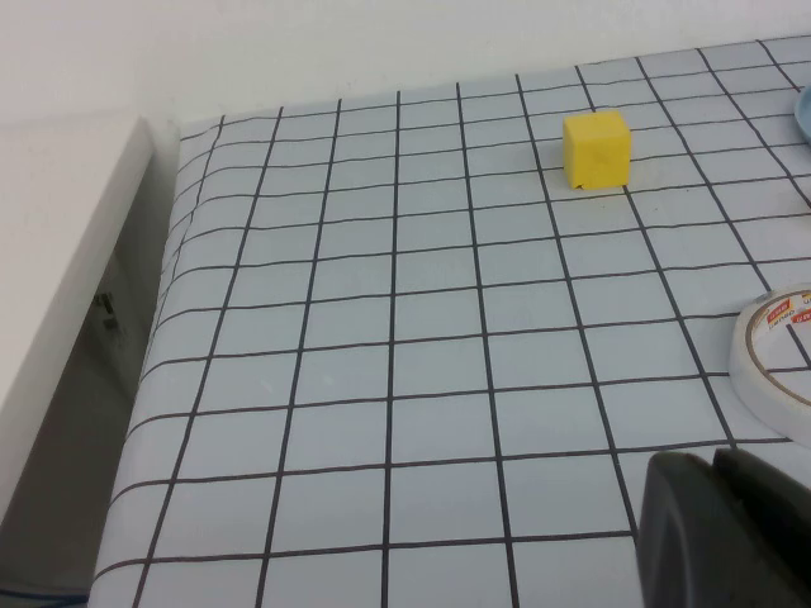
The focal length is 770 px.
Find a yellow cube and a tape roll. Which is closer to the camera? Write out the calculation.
Yellow cube: pixel (597, 150), depth ≈ 47.0 cm
Tape roll: pixel (776, 360), depth ≈ 35.2 cm
Depths: 35.2 < 47.0
Closer: tape roll
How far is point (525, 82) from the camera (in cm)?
62.5
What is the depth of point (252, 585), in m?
0.295
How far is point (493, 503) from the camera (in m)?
0.312
